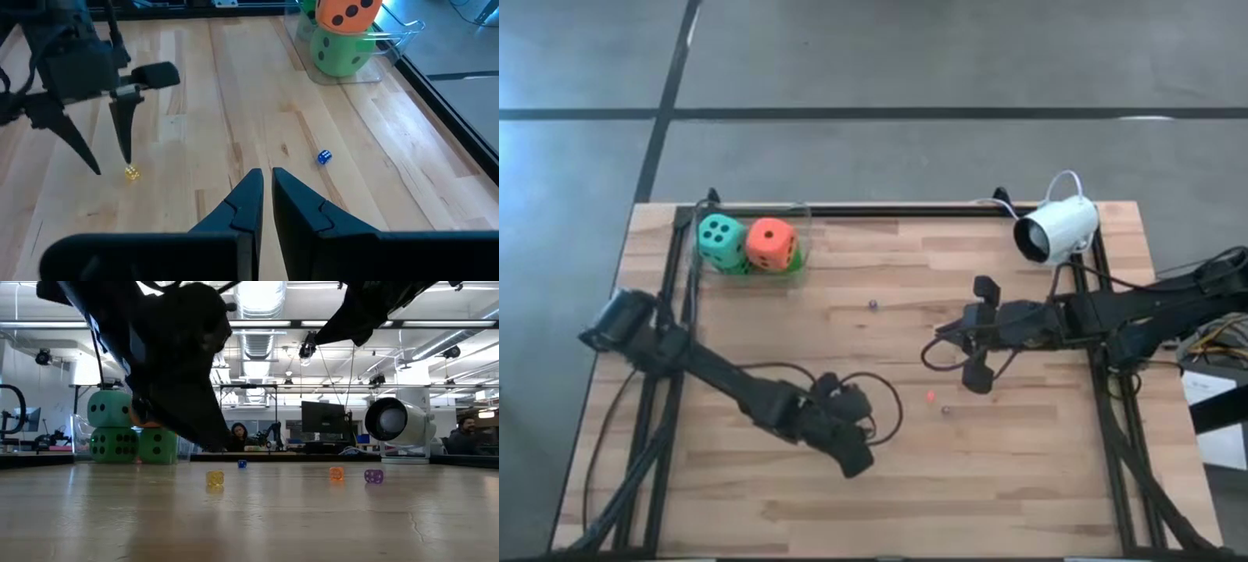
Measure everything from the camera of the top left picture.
fingertips → the tiny yellow die at pixel (x=131, y=173) = 25.7 cm.
